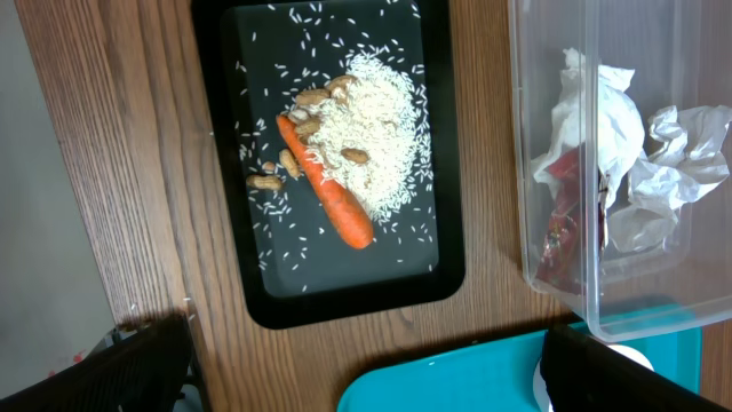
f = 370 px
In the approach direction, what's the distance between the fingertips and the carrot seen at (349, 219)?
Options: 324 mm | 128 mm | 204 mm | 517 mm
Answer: 204 mm
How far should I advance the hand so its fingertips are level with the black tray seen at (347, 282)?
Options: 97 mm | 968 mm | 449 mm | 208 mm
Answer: 208 mm
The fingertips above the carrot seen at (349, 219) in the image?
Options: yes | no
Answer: no
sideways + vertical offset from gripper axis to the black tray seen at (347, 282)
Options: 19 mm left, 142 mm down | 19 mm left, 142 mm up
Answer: 19 mm left, 142 mm down
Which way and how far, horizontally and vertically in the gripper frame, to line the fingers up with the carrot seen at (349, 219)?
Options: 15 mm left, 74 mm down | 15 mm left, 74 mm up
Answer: 15 mm left, 74 mm down
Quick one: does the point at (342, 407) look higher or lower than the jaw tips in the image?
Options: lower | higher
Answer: lower
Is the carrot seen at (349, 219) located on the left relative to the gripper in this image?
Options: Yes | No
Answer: Yes
